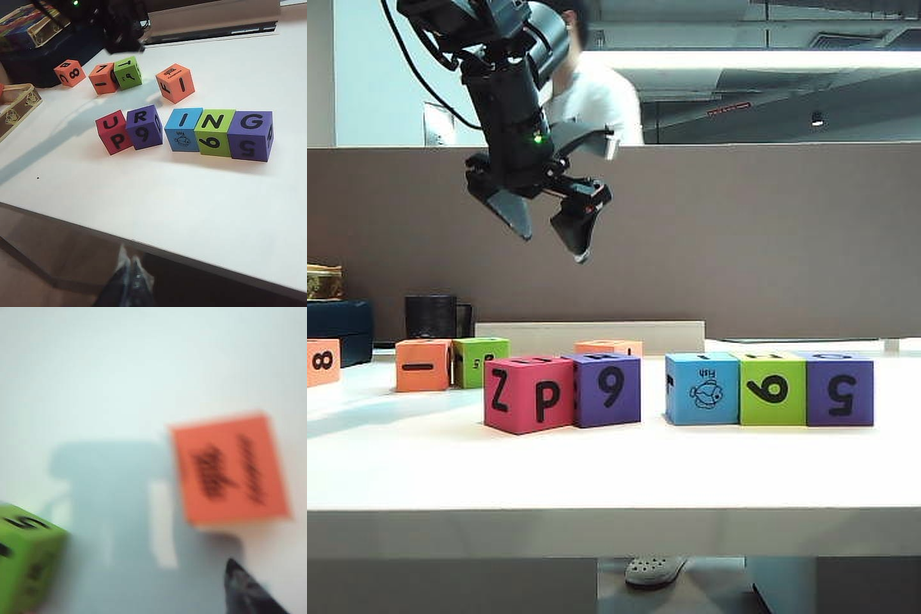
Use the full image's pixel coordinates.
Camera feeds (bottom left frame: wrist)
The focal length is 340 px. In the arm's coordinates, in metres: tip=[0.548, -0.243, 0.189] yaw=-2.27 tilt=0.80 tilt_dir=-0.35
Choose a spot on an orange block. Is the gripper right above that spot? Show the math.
Orange block: pixel (228, 470)
Where the gripper would land: (177, 541)
Gap right in the picture ≈ 0.036 m
Gap up in the picture ≈ 0.039 m
Picture right, in the arm's axes = (cos(yaw), sin(yaw)) = (cos(-2.27), sin(-2.27)) = (-0.644, -0.765)
Picture up, in the arm's axes = (-sin(yaw), cos(yaw)) = (0.765, -0.644)
Move = gap right · picture right + gap up · picture up = 0.036 · (-0.644, -0.765) + 0.039 · (0.765, -0.644) = (0.007, -0.053) m
Goal = tip + move = (0.548, -0.243) + (0.007, -0.053) = (0.555, -0.296) m
Distance to move = √(0.007² + (-0.053)²) = 0.053 m
Lined up (within 0.02 m)? 0.053 ≥ 0.02, so no
